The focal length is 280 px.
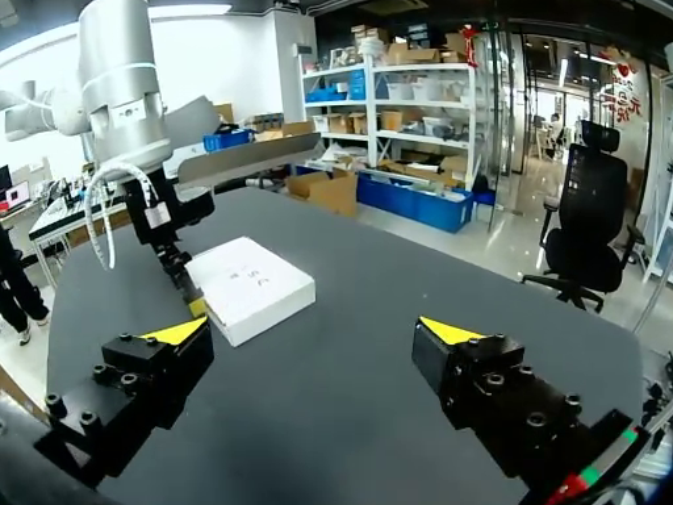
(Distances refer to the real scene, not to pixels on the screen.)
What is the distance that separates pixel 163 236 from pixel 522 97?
516.0cm

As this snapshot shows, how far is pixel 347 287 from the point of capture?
1.393 feet

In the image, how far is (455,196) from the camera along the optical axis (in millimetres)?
2167

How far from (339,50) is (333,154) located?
1.449m

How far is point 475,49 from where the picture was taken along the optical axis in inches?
67.63

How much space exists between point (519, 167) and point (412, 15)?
10.081 ft

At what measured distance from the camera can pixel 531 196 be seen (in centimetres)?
289.6

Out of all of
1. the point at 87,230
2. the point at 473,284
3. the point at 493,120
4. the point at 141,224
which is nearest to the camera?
the point at 141,224

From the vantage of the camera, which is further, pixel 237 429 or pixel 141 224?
pixel 141 224

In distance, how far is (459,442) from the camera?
19.7 centimetres

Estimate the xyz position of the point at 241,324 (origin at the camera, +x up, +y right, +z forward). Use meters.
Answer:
(-0.088, -0.113, 0.313)

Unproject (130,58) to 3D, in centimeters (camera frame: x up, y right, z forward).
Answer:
(20.1, -21.6, 17.6)

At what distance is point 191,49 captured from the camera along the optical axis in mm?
2413

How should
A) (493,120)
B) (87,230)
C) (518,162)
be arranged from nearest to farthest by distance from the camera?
1. (87,230)
2. (493,120)
3. (518,162)

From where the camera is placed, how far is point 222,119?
2951 millimetres

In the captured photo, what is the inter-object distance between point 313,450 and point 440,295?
0.279 m

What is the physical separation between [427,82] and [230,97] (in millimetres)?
2487

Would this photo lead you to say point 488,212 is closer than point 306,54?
Yes

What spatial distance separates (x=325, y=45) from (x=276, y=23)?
94.0cm

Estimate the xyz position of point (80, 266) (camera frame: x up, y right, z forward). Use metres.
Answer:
(-0.053, -0.627, 0.467)

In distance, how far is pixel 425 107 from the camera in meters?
2.540

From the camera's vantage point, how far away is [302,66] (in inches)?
127.69

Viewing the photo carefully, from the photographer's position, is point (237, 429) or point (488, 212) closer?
point (237, 429)
